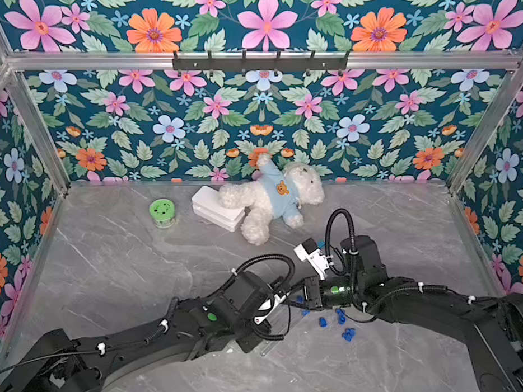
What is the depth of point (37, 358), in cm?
44.1
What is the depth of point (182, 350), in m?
0.568
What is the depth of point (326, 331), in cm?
93.7
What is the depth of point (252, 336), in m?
0.765
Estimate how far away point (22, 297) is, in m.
1.047
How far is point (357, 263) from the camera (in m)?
0.763
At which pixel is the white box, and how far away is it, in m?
(208, 204), 1.117 m
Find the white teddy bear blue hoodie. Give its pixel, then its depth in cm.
(274, 193), 109.3 cm
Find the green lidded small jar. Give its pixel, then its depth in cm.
(162, 210), 109.8 cm
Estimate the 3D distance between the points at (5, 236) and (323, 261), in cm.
76.2
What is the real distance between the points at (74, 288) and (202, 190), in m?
0.419
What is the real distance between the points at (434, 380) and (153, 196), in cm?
84.9
